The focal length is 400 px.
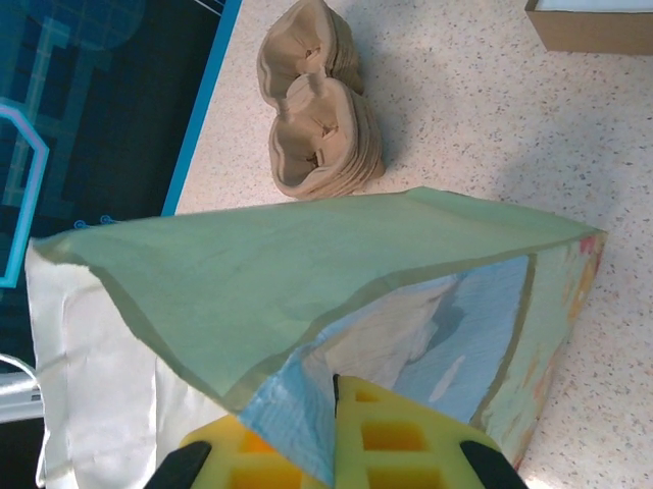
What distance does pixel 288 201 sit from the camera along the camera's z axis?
0.518 m

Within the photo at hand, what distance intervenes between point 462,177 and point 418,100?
10.1cm

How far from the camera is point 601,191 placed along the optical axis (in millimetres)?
283

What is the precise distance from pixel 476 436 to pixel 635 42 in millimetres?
322

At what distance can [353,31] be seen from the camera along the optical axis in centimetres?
48.1

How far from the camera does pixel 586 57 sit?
11.88 inches

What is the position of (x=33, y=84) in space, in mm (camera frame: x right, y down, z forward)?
(-451, -252, 605)

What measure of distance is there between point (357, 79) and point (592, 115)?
0.762 ft

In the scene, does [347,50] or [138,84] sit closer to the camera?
[347,50]

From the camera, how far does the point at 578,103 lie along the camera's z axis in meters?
0.301

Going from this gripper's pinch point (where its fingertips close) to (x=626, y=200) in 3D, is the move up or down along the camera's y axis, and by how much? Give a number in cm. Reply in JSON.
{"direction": "up", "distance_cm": 6.8}

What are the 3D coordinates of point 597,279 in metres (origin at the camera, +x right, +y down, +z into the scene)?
(0.189, 0.022, 0.278)

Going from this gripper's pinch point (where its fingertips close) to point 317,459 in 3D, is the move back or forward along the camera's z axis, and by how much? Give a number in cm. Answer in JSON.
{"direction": "back", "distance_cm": 3.6}

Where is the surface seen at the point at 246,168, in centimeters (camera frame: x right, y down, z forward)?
(-12.2, -12.0, 59.7)

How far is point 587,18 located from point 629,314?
0.653 ft

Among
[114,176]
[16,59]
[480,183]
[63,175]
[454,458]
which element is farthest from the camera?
[114,176]

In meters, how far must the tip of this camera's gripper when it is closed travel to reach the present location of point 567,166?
0.292

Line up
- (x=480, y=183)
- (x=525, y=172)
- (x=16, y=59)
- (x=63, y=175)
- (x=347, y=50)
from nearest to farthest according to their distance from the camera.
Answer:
(x=525, y=172)
(x=480, y=183)
(x=347, y=50)
(x=16, y=59)
(x=63, y=175)

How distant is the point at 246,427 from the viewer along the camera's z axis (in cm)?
6.5

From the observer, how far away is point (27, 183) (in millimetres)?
642

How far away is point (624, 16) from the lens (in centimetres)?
24.8

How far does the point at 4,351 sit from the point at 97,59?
53.7cm

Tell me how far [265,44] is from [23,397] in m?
0.463

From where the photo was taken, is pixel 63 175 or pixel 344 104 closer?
pixel 344 104

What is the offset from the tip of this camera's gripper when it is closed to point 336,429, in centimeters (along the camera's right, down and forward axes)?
(0.0, -0.5, -2.7)

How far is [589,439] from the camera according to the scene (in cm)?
26.7

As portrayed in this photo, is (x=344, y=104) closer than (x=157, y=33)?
Yes
